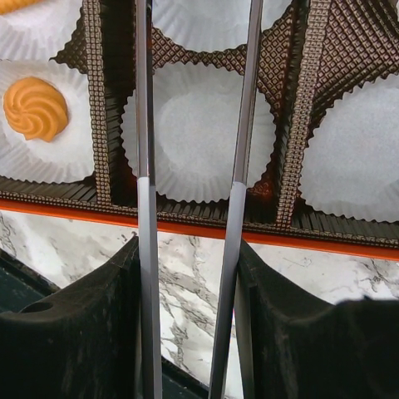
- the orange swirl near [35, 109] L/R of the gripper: left
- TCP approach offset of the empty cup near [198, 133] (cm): 8.6
